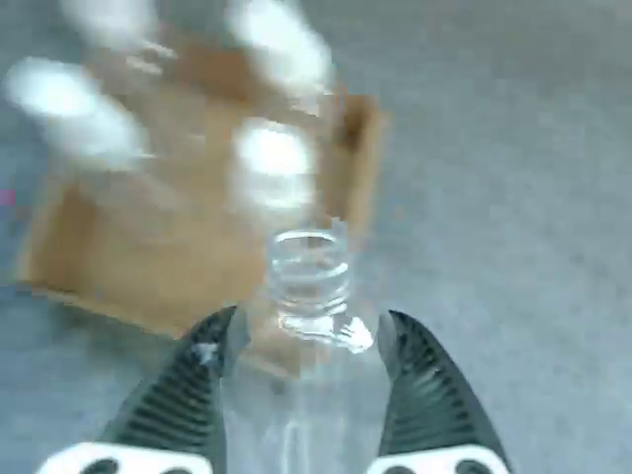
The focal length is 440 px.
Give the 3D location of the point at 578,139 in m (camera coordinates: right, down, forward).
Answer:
(0.177, -0.069, 0.317)

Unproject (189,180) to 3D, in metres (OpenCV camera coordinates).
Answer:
(-0.084, -0.035, 0.270)

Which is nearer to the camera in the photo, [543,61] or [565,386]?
[565,386]

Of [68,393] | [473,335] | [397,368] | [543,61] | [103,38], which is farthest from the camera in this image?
[543,61]

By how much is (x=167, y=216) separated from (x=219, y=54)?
0.097m

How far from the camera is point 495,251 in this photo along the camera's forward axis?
29.0 centimetres

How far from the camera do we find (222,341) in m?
0.104

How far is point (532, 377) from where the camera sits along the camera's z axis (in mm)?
276

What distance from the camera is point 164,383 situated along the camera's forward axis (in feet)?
0.299

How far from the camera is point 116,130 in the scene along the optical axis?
163 millimetres

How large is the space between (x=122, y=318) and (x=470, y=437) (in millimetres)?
190

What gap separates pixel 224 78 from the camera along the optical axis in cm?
26.8

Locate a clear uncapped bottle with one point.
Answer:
(311,277)

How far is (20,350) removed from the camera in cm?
24.0

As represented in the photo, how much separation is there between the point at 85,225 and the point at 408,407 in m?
0.231

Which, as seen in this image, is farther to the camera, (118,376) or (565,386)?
(565,386)

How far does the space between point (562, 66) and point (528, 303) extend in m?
0.177

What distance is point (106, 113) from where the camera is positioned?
15.7cm
